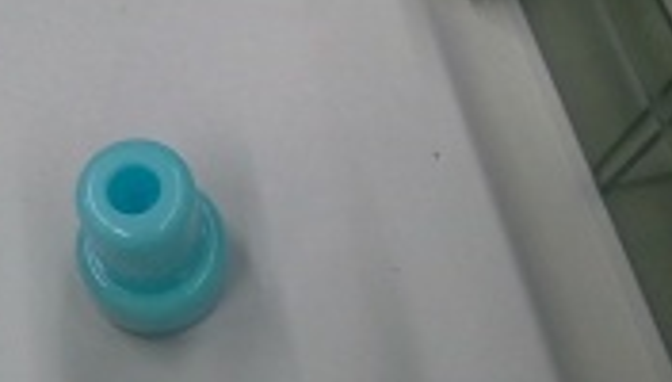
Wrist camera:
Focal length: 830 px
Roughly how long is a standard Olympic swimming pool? 50 metres
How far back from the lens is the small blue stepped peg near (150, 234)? 11.6 cm
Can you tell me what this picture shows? A shiny light blue stepped piece with a round hole in its top stands on a pale, whitish surface.
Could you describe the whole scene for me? A glossy turquoise piece with a narrower top and a wider base sits on the left side of a plain, off-white surface, with a few tiny dark specks nearby. The surface's edge runs down the right side of the view. Beyond it is a darker, blurry greenish-grey area with some thin dark bars.
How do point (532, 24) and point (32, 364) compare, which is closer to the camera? Point (32, 364)
